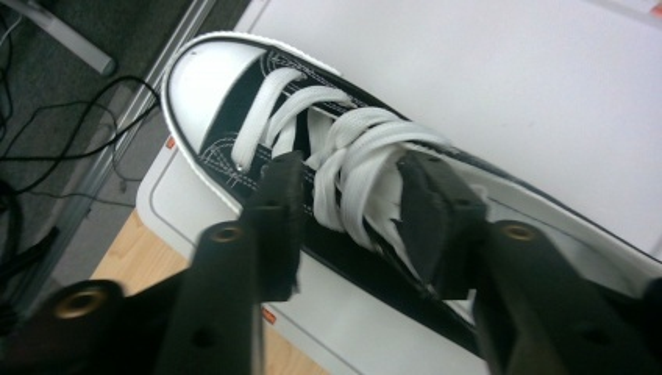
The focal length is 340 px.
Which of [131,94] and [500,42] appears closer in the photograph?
[500,42]

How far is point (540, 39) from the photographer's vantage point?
1.025 feet

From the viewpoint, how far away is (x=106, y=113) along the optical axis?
4.550ft

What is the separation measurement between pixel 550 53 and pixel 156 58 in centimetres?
142.1

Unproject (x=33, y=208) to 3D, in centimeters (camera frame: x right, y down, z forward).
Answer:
(-124.5, 9.2, 141.0)

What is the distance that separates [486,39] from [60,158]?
1678mm

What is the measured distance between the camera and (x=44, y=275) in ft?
4.501

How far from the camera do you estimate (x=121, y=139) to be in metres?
1.371

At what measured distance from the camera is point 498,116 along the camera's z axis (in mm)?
313

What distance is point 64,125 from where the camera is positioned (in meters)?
1.416

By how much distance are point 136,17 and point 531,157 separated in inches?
63.07

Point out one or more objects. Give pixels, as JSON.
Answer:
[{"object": "white toe cap", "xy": [203, 80]}]

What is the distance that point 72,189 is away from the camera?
4.543 ft

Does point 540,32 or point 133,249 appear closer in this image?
point 540,32

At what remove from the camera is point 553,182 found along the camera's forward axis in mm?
298

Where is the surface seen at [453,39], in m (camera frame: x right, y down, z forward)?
(0.121, -0.144, 0.329)

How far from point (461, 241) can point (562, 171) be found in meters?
0.275
